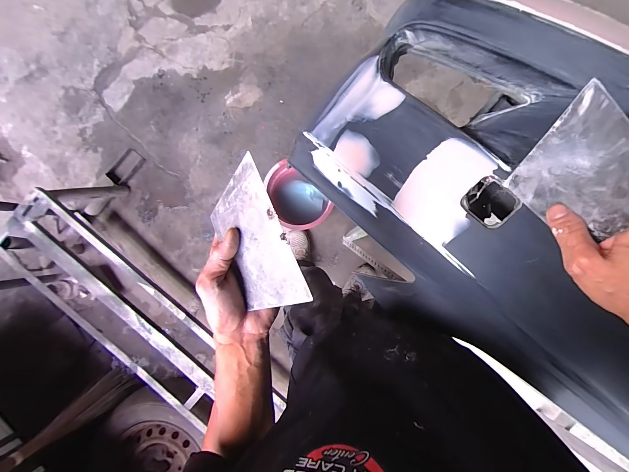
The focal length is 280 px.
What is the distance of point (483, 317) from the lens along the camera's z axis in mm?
376

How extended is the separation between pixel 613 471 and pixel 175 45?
2.277 meters

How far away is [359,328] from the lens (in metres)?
0.436

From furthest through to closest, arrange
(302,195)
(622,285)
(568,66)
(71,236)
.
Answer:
(71,236) → (302,195) → (568,66) → (622,285)

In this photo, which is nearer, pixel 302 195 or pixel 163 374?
pixel 302 195

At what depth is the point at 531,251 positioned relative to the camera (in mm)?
319

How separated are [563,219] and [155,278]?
1.614 metres

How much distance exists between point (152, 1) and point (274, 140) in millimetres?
855

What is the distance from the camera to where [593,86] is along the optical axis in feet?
0.643

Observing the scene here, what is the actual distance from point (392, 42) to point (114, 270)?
5.268 feet

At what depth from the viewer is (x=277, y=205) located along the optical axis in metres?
1.162

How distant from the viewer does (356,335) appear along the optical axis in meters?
0.415

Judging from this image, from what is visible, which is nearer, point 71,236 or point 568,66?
point 568,66

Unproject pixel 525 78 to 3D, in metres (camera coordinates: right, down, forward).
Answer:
(0.270, -0.201, 0.358)

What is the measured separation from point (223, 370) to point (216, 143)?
49.44 inches

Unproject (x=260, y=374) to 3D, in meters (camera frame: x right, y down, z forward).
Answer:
(-0.062, 0.158, 0.324)

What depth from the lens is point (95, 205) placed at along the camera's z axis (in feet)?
4.383

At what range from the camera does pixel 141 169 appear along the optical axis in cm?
133.0

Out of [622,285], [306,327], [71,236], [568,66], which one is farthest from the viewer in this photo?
[71,236]

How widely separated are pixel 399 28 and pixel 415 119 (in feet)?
0.616

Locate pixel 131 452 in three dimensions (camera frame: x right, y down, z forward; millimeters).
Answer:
(-839, 999, 1317)

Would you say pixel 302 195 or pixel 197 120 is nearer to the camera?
pixel 302 195

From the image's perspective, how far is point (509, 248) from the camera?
1.076ft
